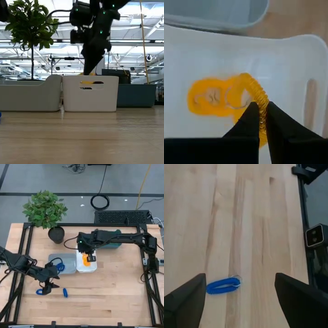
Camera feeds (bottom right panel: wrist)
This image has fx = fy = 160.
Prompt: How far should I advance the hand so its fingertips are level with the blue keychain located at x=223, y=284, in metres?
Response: 0.147 m

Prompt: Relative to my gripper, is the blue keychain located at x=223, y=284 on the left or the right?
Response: Left

